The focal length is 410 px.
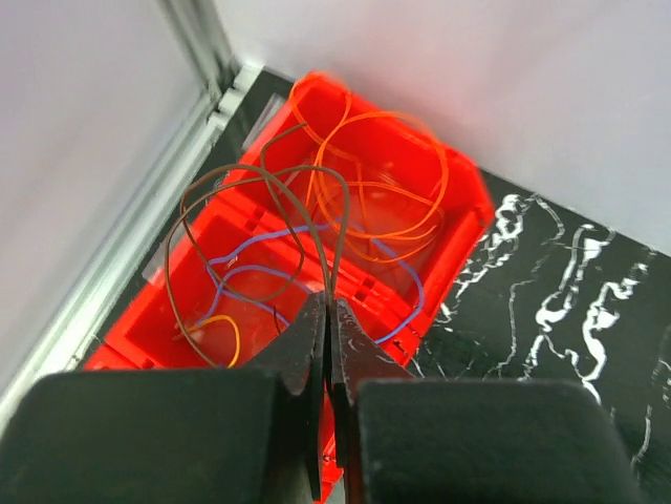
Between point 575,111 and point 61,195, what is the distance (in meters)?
0.384

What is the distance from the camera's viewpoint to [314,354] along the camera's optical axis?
91 millimetres

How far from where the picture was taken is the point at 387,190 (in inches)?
14.12

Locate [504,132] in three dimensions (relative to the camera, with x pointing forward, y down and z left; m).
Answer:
(0.318, -0.096, -0.131)

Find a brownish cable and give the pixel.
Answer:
[323, 268]

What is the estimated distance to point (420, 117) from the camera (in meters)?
0.351

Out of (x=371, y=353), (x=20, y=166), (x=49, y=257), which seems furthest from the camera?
(x=49, y=257)

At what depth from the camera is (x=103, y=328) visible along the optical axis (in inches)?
13.54

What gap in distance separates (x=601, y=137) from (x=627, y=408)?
219 millimetres

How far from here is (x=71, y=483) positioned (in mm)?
29

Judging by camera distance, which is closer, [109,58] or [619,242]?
[109,58]

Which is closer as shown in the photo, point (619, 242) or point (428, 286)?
point (428, 286)

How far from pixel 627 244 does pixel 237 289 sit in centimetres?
34.4

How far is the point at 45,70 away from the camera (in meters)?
0.264

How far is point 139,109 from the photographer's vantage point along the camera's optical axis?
35.7 centimetres

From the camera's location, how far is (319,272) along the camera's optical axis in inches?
10.72

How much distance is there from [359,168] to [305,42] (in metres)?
0.111

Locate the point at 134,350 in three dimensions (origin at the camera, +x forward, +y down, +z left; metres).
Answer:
(0.258, 0.060, 0.129)
